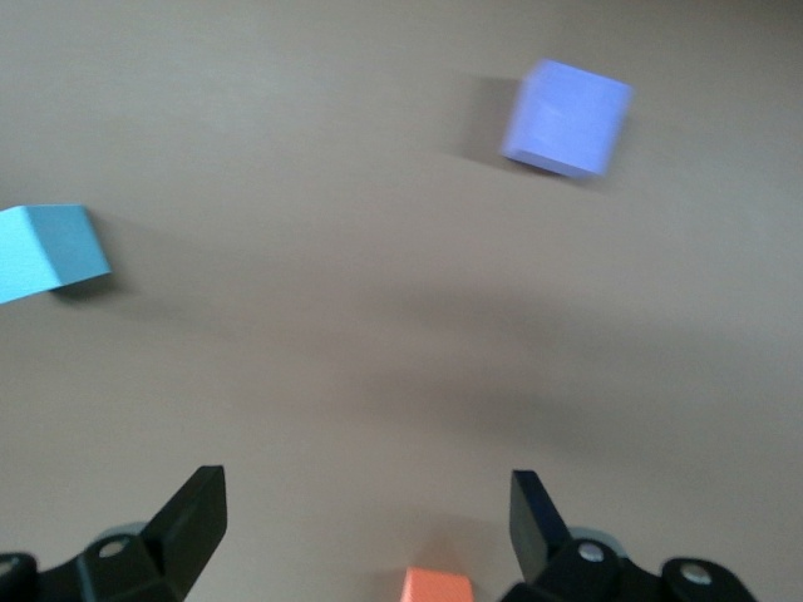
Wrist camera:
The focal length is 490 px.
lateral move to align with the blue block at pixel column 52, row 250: Left 10 inches
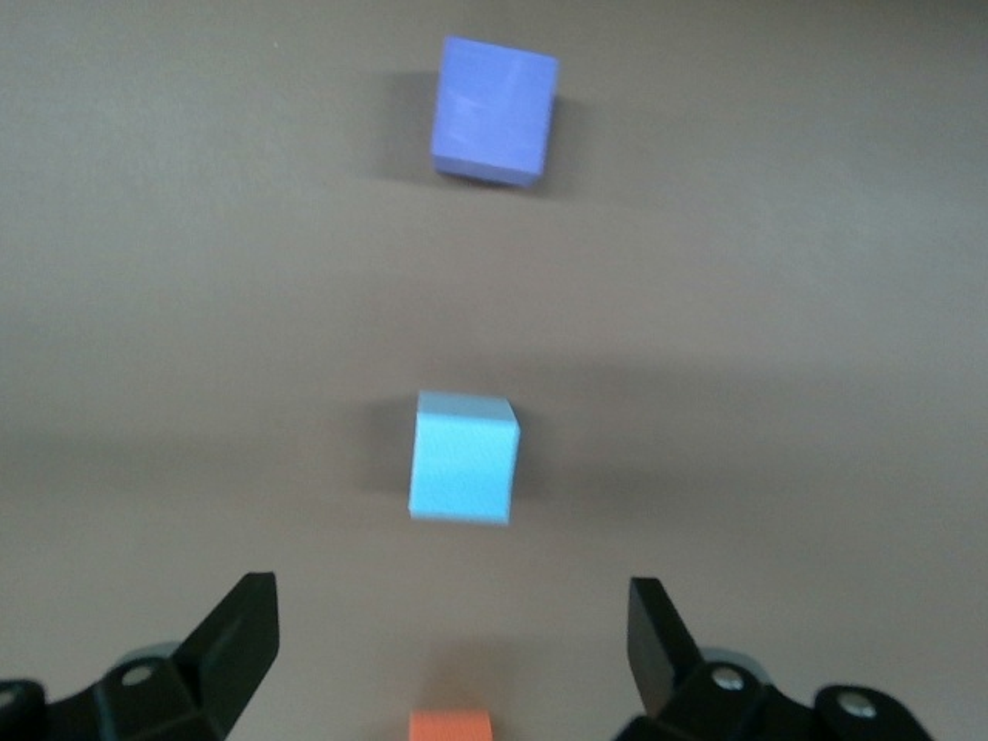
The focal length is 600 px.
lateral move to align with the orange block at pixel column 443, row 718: Left 1 inch
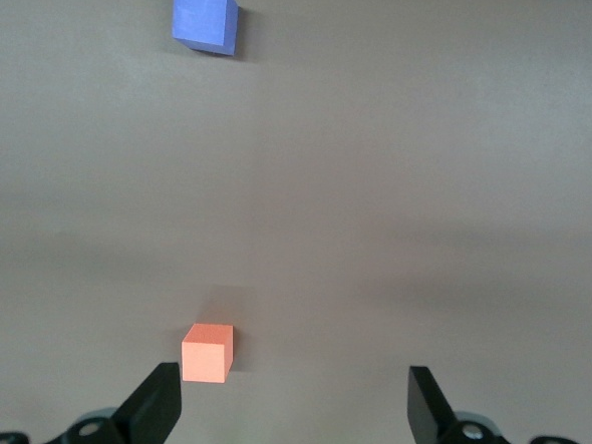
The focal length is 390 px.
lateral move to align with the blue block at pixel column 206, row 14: Left 5 inches
